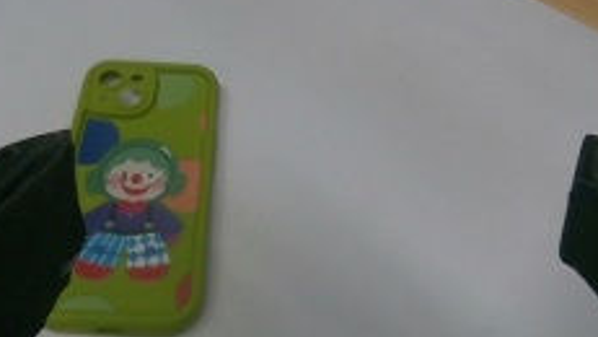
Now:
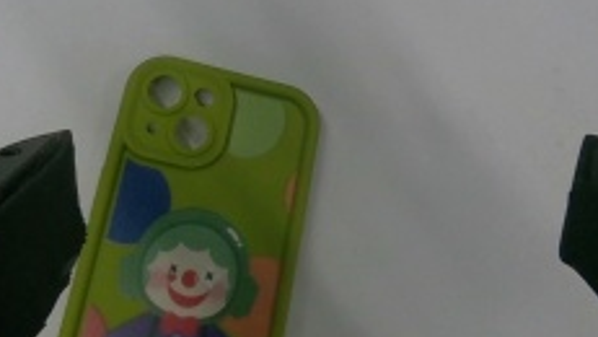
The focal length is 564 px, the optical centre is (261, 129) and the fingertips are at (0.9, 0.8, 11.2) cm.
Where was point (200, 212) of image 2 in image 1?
[140, 140]
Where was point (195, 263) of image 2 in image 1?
[140, 169]
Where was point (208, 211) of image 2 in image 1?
[146, 138]
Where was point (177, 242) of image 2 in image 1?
[126, 159]
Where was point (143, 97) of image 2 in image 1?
[96, 83]
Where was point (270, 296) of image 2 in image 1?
[196, 182]
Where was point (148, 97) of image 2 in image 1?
[99, 82]
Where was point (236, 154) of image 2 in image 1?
[162, 105]
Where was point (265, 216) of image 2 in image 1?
[187, 137]
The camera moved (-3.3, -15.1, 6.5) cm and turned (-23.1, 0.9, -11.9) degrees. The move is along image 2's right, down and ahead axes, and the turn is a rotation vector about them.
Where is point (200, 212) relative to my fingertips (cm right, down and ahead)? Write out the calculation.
Same point in image 1: (140, 140)
Lens distortion: small
With the camera's turn undone = (140, 140) rotated by (23.1, -0.9, 11.9) degrees = (145, -127)
Shift in y = -127 - 212 = -339 px
Pixels from centre = -127 - 129 = -256 px
Depth = (focal length · move down - pixels from centre · move ahead) / shift = (564 · (-15.1) - (-256) · 6.5) / (-339) = (-8516.4 - (-1664)) / (-339) = -6852.4 / (-339) = 20.2 cm
Right of the camera = (x - centre x) · depth / focal length = (200 - 261) · 20.2 / 564 = -2.2 cm
Down from the camera = (y - centre y) · depth / focal length = (212 - 129) · 20.2 / 564 = 3.0 cm
From the fingertips = (right, down, depth) - fingertips = (-2.2, 3.0, 20.2) - (0.9, 0.8, 11.2) = (-3.1, 2.2, 9.0) cm
Would the fingertips close on that exact spot? no
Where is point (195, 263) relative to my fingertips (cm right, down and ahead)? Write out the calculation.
Same point in image 1: (140, 169)
Lens distortion: small
With the camera's turn undone = (140, 169) rotated by (23.1, -0.9, 11.9) degrees = (141, -94)
Shift in y = -94 - 263 = -357 px
Pixels from centre = -94 - 129 = -223 px
Depth = (focal length · move down - pixels from centre · move ahead) / shift = (564 · (-15.1) - (-223) · 6.5) / (-357) = (-8516.4 - (-1449.5)) / (-357) = -7066.9 / (-357) = 19.8 cm
Right of the camera = (x - centre x) · depth / focal length = (195 - 261) · 19.8 / 564 = -2.3 cm
Down from the camera = (y - centre y) · depth / focal length = (263 - 129) · 19.8 / 564 = 4.7 cm
From the fingertips = (right, down, depth) - fingertips = (-2.3, 4.7, 19.8) - (0.9, 0.8, 11.2) = (-3.2, 3.9, 8.6) cm
Would the fingertips close on that exact spot? no
